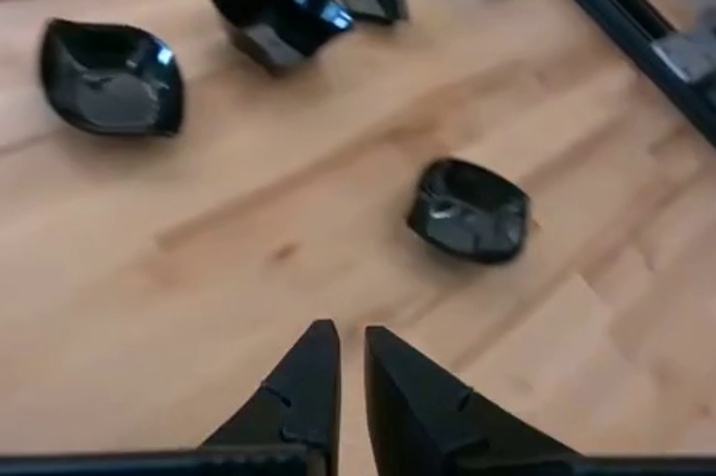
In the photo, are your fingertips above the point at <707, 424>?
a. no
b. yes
b
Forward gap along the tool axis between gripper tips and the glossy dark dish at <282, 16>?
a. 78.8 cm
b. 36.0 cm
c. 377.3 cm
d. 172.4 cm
b
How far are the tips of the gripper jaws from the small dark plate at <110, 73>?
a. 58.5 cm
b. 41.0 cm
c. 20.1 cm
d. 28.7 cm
d
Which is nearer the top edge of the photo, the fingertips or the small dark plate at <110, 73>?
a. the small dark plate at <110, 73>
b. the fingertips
a
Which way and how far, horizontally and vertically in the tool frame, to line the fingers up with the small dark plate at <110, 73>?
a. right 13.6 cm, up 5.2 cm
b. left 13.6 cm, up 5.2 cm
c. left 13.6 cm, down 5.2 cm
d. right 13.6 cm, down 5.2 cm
b
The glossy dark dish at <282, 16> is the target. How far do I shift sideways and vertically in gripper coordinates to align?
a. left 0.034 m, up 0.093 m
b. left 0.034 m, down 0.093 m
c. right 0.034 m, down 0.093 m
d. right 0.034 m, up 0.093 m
a
